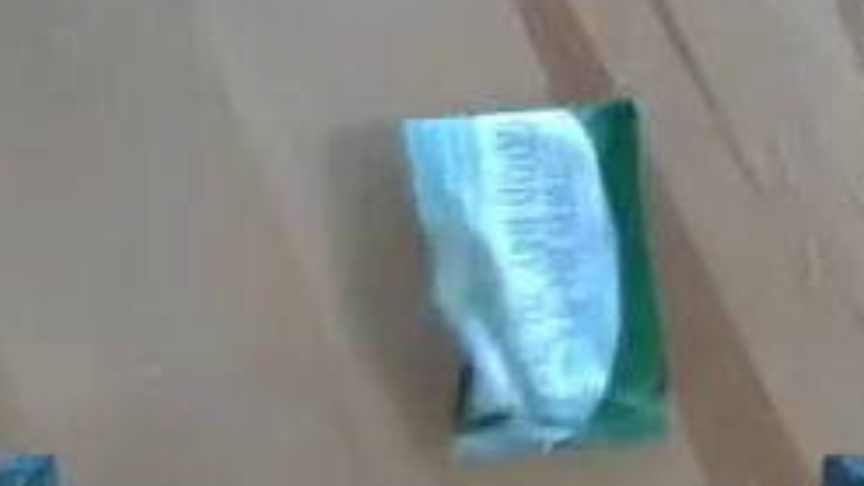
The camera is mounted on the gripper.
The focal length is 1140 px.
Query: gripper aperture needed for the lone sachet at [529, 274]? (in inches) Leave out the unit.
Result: 1.3
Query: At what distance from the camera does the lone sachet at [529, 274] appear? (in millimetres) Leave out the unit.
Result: 164
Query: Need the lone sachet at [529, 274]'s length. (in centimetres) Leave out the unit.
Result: 4.9
